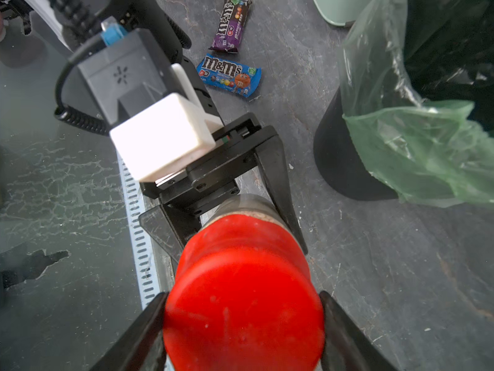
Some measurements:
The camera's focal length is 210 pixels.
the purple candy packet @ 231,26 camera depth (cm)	41.6
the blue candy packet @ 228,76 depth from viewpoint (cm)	40.5
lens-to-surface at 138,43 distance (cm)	7.4
